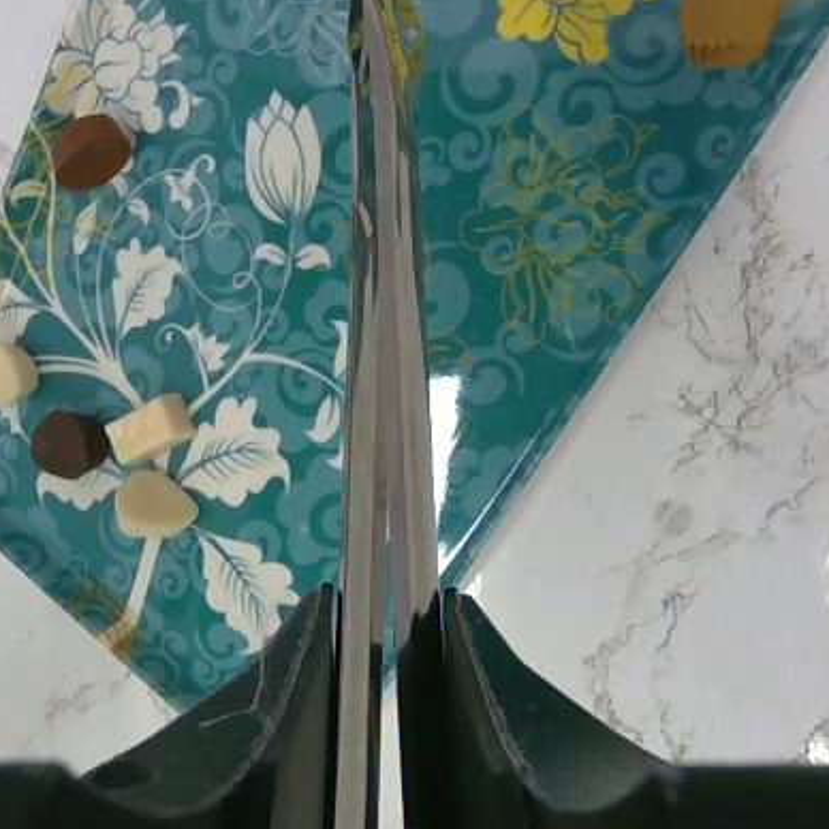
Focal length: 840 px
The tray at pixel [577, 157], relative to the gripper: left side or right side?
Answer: Right.
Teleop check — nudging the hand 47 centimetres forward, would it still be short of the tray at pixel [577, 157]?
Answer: Nope.
